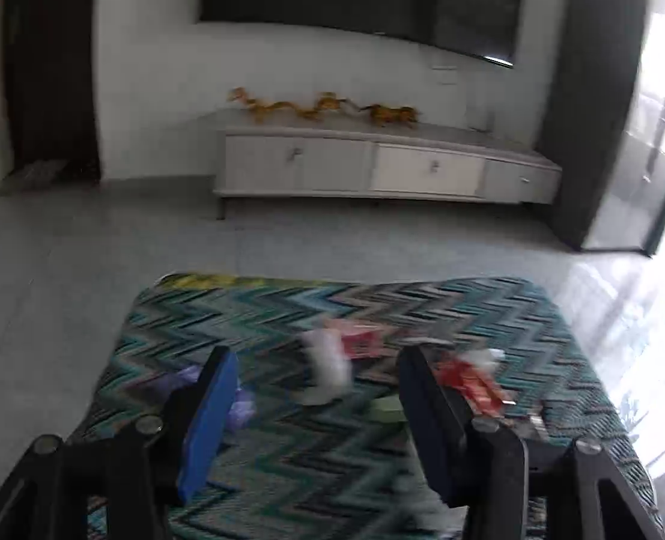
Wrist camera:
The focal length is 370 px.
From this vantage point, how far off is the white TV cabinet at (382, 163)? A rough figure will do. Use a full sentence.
The white TV cabinet at (382, 163) lies at roughly 1.5m from the camera.
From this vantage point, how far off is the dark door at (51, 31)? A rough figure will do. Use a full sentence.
The dark door at (51, 31) lies at roughly 1.3m from the camera.
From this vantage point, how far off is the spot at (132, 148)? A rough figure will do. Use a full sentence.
The spot at (132, 148) lies at roughly 1.5m from the camera.
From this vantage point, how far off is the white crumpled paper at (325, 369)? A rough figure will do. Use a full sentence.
The white crumpled paper at (325, 369) lies at roughly 0.3m from the camera.
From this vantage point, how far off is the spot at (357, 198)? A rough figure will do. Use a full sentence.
The spot at (357, 198) lies at roughly 1.8m from the camera.
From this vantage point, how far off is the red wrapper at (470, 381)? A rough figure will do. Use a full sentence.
The red wrapper at (470, 381) lies at roughly 0.3m from the camera.
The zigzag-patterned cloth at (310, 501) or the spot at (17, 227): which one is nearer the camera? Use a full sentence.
Of the zigzag-patterned cloth at (310, 501) and the spot at (17, 227), the lower depth value goes to the zigzag-patterned cloth at (310, 501).
